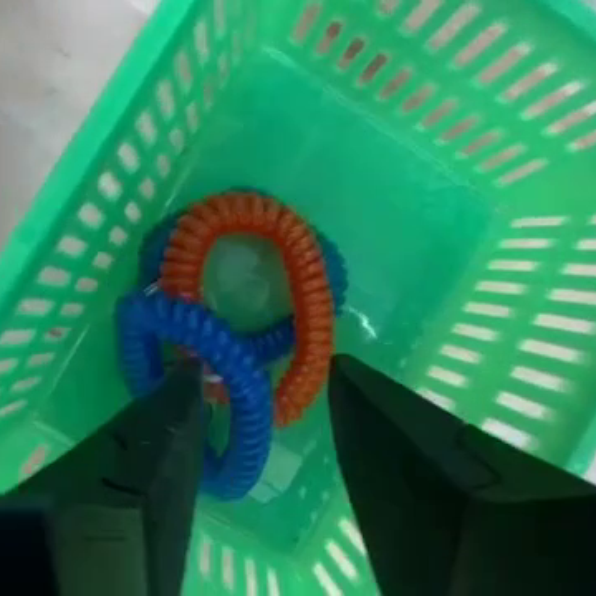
Is my end effector aligned on the green tray at pixel x=495, y=331 inside 3.2 centimeters? Answer yes or no.
Answer:
no
What distance is the green tray at pixel x=495, y=331 from the camera at, in cm? Leave out the unit.
Answer:
13.9
